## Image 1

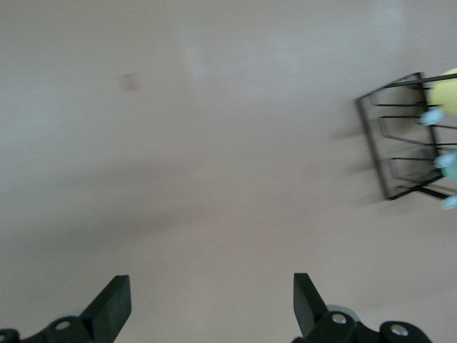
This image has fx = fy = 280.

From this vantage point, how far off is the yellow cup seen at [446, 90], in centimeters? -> 44.4 cm
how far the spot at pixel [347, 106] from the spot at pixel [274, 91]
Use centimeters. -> 14.8 cm
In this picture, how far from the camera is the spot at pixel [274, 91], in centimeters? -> 50.9 cm
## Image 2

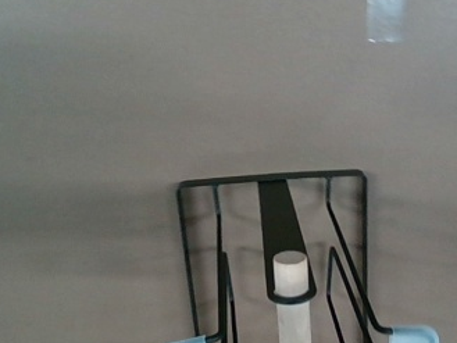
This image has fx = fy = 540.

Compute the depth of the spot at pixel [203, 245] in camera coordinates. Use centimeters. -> 39.1 cm
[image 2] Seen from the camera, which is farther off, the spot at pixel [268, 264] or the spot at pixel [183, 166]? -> the spot at pixel [183, 166]
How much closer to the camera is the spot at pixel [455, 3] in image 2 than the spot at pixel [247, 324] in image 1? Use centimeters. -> 27.2 cm
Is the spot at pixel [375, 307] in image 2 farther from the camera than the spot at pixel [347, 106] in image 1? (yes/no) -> no
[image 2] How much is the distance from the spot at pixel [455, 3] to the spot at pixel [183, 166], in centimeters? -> 20.9 cm
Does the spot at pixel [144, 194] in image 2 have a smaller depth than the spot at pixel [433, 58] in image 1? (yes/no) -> yes
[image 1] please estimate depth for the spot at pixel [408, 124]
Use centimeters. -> 54.9 cm
